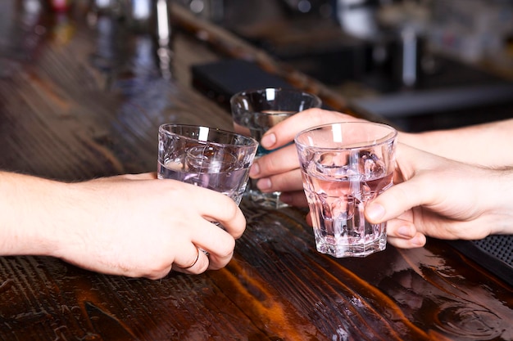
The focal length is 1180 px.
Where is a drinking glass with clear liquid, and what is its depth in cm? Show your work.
Position in the image: (346, 184)
Edges: (344, 256), (347, 122)
Apparent span = sqrt((347 - 344)**2 + (256 - 122)**2) = 134 px
Real span ~ 9.3 cm
Depth = focal length * real span / apparent span = 1180 * 9.3 / 134 = 81.9 cm
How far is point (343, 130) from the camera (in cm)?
84.5
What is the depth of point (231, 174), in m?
0.815
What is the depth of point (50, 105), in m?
1.202
